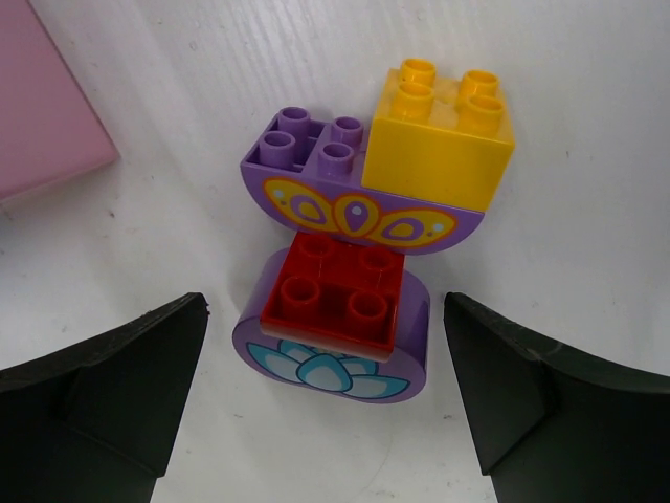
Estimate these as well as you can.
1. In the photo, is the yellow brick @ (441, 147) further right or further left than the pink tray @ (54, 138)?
right
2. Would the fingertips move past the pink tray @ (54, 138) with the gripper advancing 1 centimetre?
No.
